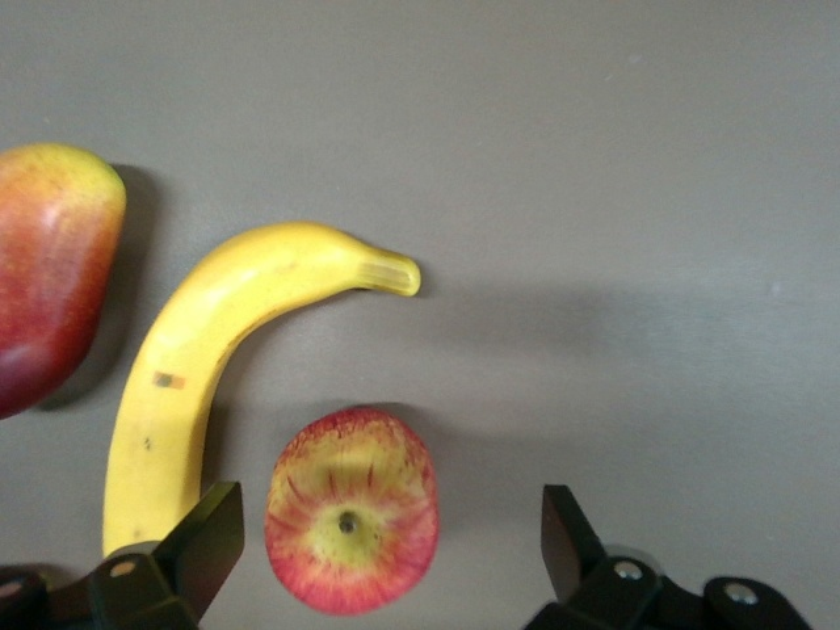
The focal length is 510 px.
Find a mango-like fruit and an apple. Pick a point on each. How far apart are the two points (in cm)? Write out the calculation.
Mango-like fruit: pixel (46, 276), depth ≈ 19.1 cm
Apple: pixel (353, 526), depth ≈ 18.1 cm
Difference across the image ≈ 14.9 cm
Depth difference = 19.1 − 18.1 = 1.0 cm
Straight-line distance = √(difference across the image² + depth difference²) = √(14.9² + 1.0²) = 14.9 cm
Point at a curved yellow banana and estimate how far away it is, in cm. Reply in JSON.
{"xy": [197, 381], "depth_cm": 20.4}
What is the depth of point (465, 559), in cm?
24.4
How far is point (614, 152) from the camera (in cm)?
24.0
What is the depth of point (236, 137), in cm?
23.5
